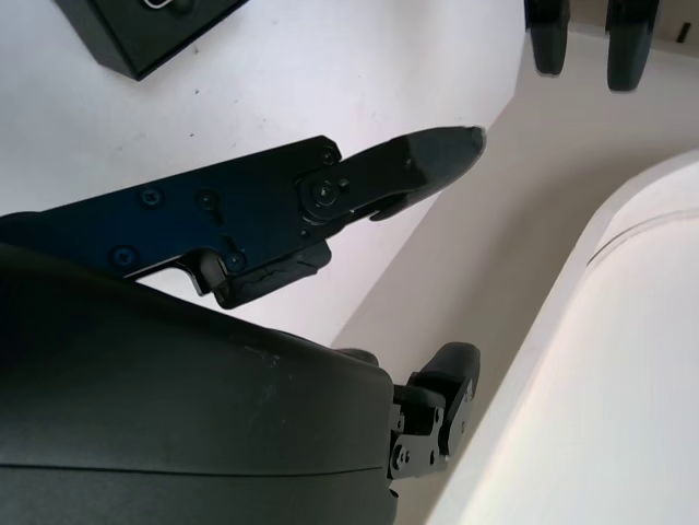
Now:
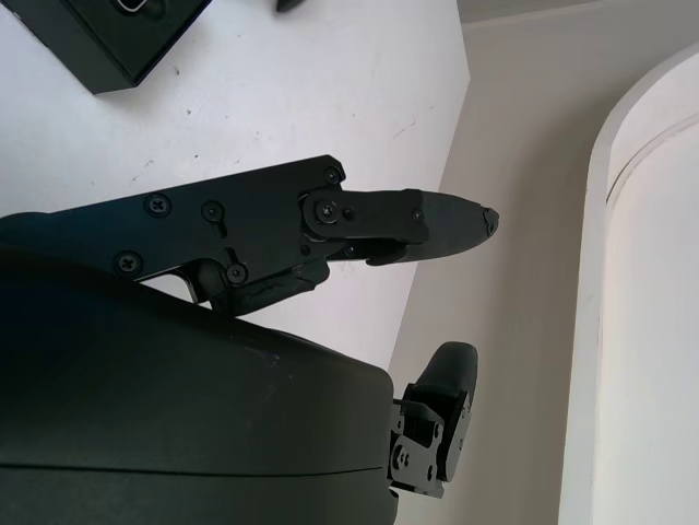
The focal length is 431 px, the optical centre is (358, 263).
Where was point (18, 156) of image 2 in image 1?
[6, 111]
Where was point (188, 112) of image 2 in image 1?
[196, 91]
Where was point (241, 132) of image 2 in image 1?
[248, 118]
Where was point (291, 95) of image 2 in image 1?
[311, 89]
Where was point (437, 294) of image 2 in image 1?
[405, 290]
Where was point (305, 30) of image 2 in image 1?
[347, 25]
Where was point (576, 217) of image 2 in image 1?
[558, 264]
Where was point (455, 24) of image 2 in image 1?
[513, 41]
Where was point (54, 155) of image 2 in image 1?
[44, 115]
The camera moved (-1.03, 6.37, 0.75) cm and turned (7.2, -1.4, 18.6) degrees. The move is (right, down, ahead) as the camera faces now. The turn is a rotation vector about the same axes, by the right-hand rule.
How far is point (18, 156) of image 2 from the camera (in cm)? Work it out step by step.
Same point in image 1: (6, 111)
Lens distortion: small
With the camera's turn undone = (6, 111) rotated by (-7.2, 1.4, -18.6) degrees = (9, 283)
Shift in y = 283 - 156 = 127 px
Pixels from centre = 283 - 263 = 20 px
Depth = (focal length · move down - pixels from centre · move ahead) / shift = (431 · 6.37 - 20 · 0.75) / 127 = (2745.47 - 15) / 127 = 2730.47 / 127 = 21.5 cm
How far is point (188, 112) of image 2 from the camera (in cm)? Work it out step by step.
Same point in image 1: (196, 91)
Lens distortion: small
With the camera's turn undone = (196, 91) rotated by (-7.2, 1.4, -18.6) degrees = (177, 207)
Shift in y = 207 - 112 = 95 px
Pixels from centre = 207 - 263 = -56 px
Depth = (focal length · move down - pixels from centre · move ahead) / shift = (431 · 6.37 - (-56) · 0.75) / 95 = (2745.47 - (-42)) / 95 = 2787.47 / 95 = 29.3 cm
